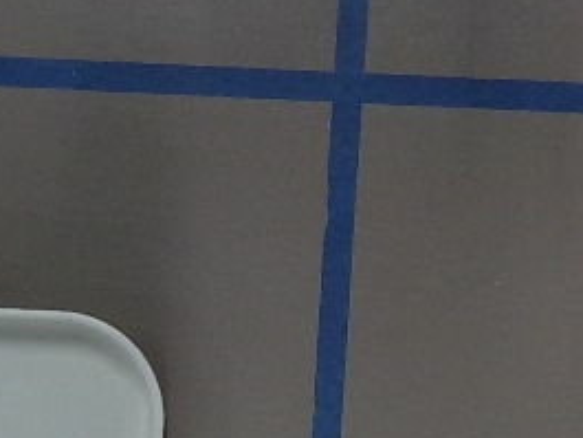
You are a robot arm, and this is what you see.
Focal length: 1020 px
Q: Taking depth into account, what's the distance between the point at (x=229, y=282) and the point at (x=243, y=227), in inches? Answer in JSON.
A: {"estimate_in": 0.8}
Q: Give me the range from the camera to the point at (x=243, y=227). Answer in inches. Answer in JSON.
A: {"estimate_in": 13.5}
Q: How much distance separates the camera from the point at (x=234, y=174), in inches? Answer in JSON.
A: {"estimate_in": 13.5}
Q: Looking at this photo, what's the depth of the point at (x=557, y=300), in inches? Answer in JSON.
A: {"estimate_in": 13.5}
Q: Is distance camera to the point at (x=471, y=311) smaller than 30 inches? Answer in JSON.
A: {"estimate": true}
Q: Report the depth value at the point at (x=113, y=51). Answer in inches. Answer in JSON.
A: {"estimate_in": 13.6}
